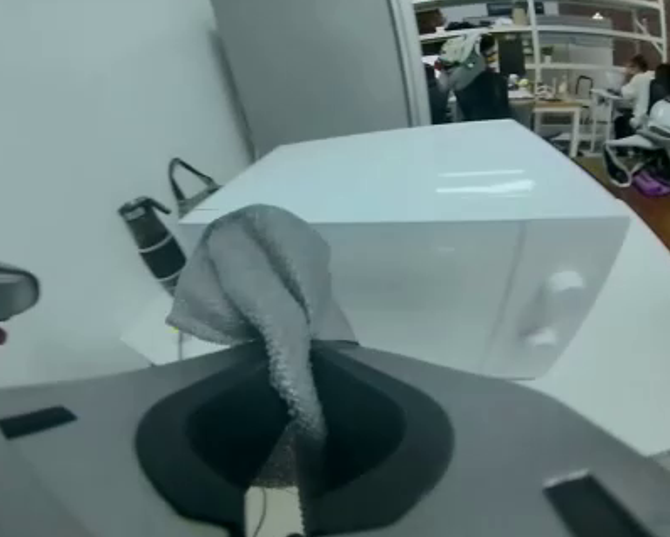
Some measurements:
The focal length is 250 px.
(1) Given 400 millimeters, is the spot at pixel (187, 192) nearer the camera than that?
Solution: no
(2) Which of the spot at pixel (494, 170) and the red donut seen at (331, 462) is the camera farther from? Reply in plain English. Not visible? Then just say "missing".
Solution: missing
(3) how far between the spot at pixel (489, 135) and the spot at pixel (472, 157)
No need to be exact. Reply in plain English.
Solution: The actual distance between the spot at pixel (489, 135) and the spot at pixel (472, 157) is close to 95 millimeters.
